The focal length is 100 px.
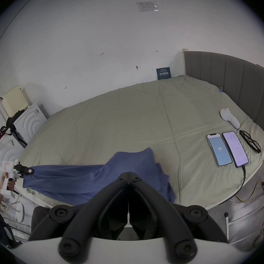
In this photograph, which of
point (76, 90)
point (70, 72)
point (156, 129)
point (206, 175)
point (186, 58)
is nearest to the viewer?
point (206, 175)

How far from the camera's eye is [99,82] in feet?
3.531

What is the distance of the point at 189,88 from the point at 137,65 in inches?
26.63

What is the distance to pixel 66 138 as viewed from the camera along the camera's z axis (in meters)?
0.546

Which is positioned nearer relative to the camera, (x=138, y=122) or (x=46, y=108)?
(x=138, y=122)

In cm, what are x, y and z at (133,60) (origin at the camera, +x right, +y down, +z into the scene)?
(2.5, -82.3, 92.3)

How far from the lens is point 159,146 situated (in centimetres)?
35.2

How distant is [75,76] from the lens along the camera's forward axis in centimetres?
97.9

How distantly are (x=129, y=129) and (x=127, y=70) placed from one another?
0.901 m

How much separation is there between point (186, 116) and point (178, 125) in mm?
77

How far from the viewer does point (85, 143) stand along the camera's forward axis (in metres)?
0.457

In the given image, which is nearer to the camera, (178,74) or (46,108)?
(178,74)

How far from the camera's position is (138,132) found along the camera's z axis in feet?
1.423

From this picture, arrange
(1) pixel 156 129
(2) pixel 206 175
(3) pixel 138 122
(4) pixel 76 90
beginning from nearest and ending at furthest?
(2) pixel 206 175 → (1) pixel 156 129 → (3) pixel 138 122 → (4) pixel 76 90

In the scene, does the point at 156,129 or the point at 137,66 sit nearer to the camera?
the point at 156,129

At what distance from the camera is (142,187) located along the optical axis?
7.5 centimetres

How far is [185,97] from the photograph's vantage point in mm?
538

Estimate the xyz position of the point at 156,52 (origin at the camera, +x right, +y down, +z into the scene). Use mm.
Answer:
(288, -915, 857)

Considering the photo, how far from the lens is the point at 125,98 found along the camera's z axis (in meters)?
0.756

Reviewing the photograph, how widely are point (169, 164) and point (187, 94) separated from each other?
518 mm

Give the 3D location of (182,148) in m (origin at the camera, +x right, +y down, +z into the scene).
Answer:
(0.183, 0.060, 0.319)

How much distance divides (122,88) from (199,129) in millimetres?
926

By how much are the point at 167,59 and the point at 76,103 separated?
1.348 metres
